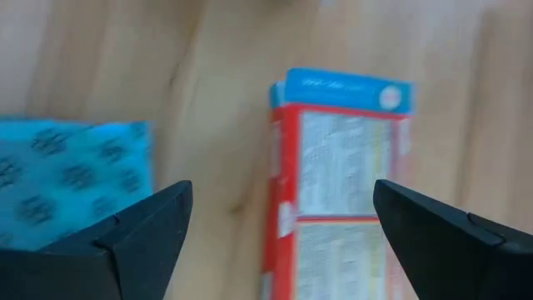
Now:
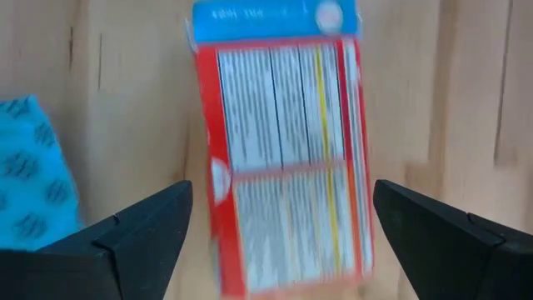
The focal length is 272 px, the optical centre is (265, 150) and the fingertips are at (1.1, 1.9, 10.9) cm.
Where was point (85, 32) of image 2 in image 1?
[186, 74]
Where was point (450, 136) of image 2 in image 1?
[474, 204]
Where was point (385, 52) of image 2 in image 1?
[426, 129]
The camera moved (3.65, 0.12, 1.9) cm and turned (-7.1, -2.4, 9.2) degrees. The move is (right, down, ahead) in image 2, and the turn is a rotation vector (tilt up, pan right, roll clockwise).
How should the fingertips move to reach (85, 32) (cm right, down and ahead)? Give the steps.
In image 1: (186, 74)
Lens distortion: small
Without the rotation = (186, 74) rotated by (7.1, 2.4, -9.2) degrees = (181, 51)
Disparity in x = 181 − 85 = 96 px
Pixels from centre = 181 − 265 = -84 px
Depth = (focal length × move right − pixels from centre × move ahead) ÷ disparity = (272 × 3.65 − (-84) × 1.9) ÷ 96 = (992.8 − (-159.6)) ÷ 96 = 1152.4 ÷ 96 = 12.0 cm
Right of the camera ≈ -8.1 cm
Down from the camera ≈ -5.3 cm
From the fingertips = (right, down, depth) − fingertips = (-8.1, -5.3, 12.0) − (1.1, 1.9, 10.9) = (-9.2, -7.2, 1.1) cm
Would the fingertips close on that exact spot? no
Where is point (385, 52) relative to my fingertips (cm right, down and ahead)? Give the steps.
In image 1: (426, 129)
Lens distortion: small
Without the rotation = (426, 129) rotated by (7.1, 2.4, -9.2) degrees = (437, 66)
Disparity in x = 437 − 385 = 52 px
Pixels from centre = 437 − 265 = 172 px
Depth = (focal length × move right − pixels from centre × move ahead) ÷ disparity = (272 × 3.65 − 172 × 1.9) ÷ 52 = (992.8 − 326.8) ÷ 52 = 666 ÷ 52 = 12.8 cm
Right of the camera = (x − centre x) × depth ÷ focal length = (385 − 265) × 12.8 ÷ 272 = 5.6 cm
Down from the camera = (y − centre y) × depth ÷ focal length = (52 − 150) × 12.8 ÷ 272 = -4.6 cm
From the fingertips = (right, down, depth) − fingertips = (5.6, -4.6, 12.8) − (1.1, 1.9, 10.9) = (4.5, -6.5, 1.9) cm
Would the fingertips close on that exact spot? no
